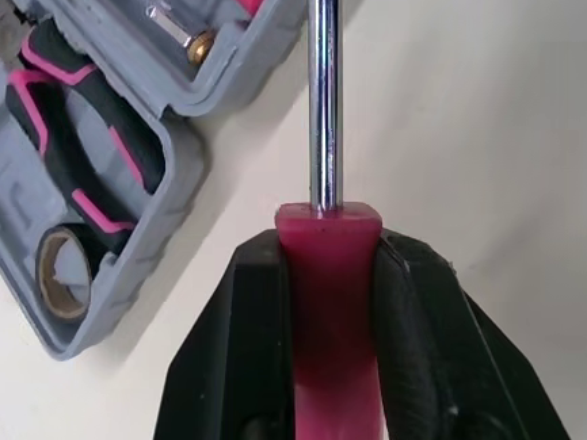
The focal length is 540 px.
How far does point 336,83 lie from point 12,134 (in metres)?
0.238

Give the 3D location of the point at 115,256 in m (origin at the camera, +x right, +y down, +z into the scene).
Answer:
(-0.072, 0.015, 0.214)

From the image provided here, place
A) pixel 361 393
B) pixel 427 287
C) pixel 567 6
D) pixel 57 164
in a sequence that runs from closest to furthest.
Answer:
pixel 427 287, pixel 361 393, pixel 567 6, pixel 57 164

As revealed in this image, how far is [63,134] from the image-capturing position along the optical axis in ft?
0.749

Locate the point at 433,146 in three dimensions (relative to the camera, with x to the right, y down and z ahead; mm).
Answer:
(41, -22, 159)

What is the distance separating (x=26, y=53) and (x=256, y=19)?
0.410ft

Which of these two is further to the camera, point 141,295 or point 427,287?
point 141,295

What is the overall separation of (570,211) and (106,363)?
0.214 m

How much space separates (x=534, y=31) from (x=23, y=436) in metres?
0.345

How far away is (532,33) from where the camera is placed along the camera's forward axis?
0.464 feet

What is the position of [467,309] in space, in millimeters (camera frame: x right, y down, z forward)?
(22, 12, 70)

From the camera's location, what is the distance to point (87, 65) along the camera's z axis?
8.35 inches

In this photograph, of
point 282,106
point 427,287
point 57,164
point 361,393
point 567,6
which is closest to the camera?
point 427,287

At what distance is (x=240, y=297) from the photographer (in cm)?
7.2

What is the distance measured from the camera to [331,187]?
0.091m

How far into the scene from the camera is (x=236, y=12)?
0.180 meters

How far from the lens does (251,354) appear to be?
0.213 ft

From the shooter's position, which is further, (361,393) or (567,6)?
(567,6)

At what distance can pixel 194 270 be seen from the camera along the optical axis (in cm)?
21.5

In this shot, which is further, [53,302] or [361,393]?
[53,302]

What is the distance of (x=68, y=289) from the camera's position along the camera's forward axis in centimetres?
24.3

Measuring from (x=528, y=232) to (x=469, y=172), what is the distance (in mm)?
23

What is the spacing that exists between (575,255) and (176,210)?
0.439ft
